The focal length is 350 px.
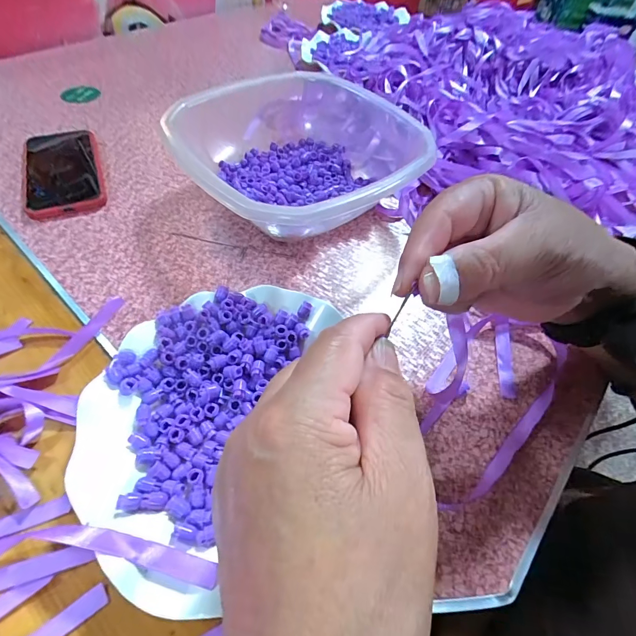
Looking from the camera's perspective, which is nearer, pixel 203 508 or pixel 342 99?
pixel 203 508

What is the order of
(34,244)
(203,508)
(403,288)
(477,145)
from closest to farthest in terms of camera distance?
(403,288) → (203,508) → (34,244) → (477,145)

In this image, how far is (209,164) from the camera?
35.2 cm

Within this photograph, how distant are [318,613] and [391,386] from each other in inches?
2.63

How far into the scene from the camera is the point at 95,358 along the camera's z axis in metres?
0.250

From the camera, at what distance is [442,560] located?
19.2 cm

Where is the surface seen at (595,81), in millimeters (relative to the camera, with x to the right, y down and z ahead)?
(372, -316, 469)

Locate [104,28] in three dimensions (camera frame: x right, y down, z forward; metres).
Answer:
(-0.378, -0.512, 0.619)

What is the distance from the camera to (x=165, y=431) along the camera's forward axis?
0.208 m

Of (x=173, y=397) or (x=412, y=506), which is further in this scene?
(x=173, y=397)

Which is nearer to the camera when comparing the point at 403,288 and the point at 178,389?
the point at 403,288

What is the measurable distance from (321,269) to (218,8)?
0.813 meters

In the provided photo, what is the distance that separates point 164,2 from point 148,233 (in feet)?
2.112

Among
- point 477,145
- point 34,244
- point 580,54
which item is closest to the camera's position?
point 34,244

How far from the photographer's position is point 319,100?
18.67 inches

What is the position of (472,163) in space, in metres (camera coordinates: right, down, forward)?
(0.169, -0.169, 0.382)

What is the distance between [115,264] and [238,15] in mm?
804

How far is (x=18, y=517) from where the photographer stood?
0.623 feet

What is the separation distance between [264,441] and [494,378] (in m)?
0.217

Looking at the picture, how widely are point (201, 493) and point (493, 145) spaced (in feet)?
1.436

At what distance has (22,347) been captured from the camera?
25.1cm

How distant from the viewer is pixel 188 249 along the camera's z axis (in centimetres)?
31.7

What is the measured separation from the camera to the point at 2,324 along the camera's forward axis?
0.260 meters
